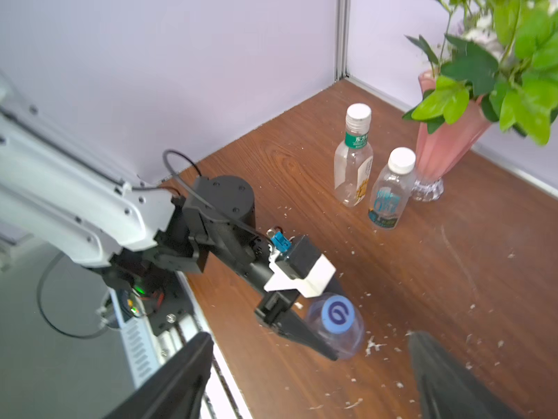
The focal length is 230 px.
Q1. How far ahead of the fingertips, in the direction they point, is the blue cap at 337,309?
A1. About 11.0 centimetres.

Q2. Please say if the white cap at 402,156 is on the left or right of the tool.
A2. Right, I think.

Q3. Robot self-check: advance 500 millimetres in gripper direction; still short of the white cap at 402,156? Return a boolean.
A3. False

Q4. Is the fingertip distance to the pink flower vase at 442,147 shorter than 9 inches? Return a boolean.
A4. False

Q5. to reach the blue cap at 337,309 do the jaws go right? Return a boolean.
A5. True

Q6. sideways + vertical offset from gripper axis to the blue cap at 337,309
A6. It's 3.5 centimetres to the right and 10.1 centimetres down in the gripper's frame.

